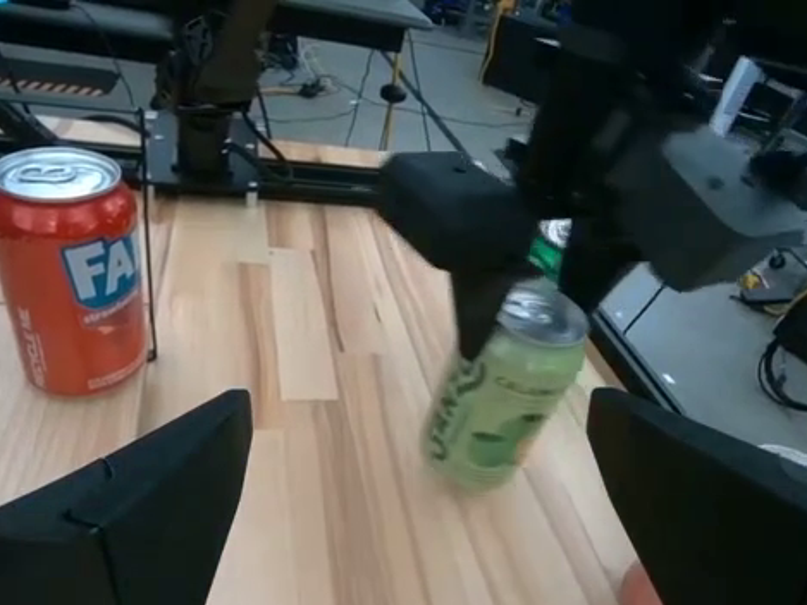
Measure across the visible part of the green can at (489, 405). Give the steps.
True size ≈ 13.0 cm
Edges: (445, 474), (562, 294)
Size in the image = √((562 − 445)² + (474 − 294)²) = 215 px
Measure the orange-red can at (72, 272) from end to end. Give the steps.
True size ≈ 12.6 cm
Edges: (48, 149), (96, 390)
Size in the image = √((96 − 48)² + (390 − 149)²) = 246 px
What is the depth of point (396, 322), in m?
0.493
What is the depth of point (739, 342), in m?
2.163
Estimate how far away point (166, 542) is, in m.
0.073
